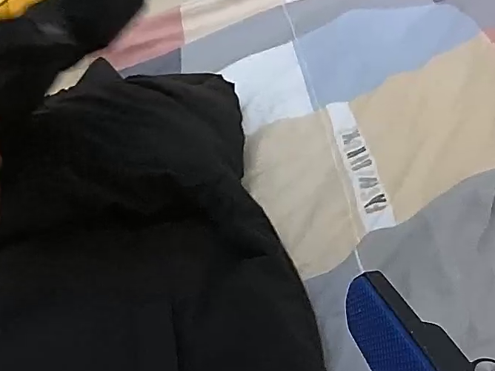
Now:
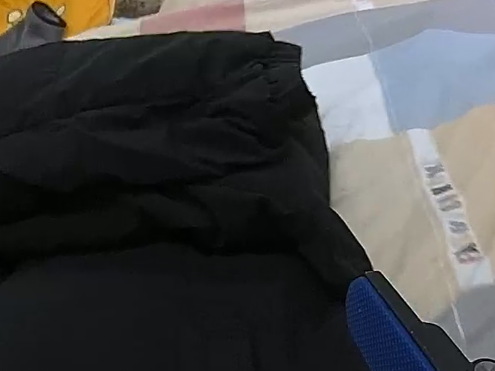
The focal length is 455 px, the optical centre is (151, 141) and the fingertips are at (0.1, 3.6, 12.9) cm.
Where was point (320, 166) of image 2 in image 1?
[227, 142]
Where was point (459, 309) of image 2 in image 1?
[361, 252]
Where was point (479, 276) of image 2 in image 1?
[381, 221]
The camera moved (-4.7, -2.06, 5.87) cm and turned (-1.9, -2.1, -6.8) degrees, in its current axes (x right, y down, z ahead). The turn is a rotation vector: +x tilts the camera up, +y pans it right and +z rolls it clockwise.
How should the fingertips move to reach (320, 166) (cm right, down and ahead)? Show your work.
In image 1: (227, 142)
Lens distortion: too large to triangulate
Estimated depth ~ 34.5 cm
Right of the camera ~ 13.5 cm
Down from the camera ~ 2.0 cm
From the fingertips = (right, down, depth) - fingertips = (13.5, 2.0, 34.5) - (0.1, 3.6, 12.9) = (13.4, -1.6, 21.6) cm
Is that point where the fingertips would close? no
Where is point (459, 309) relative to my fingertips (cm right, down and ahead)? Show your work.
In image 1: (361, 252)
Lens distortion: too large to triangulate
Estimated depth ~ 22.1 cm
Right of the camera ~ 19.2 cm
Down from the camera ~ 10.5 cm
From the fingertips = (right, down, depth) - fingertips = (19.2, 10.5, 22.1) - (0.1, 3.6, 12.9) = (19.1, 6.9, 9.2) cm
Is that point where the fingertips would close? no
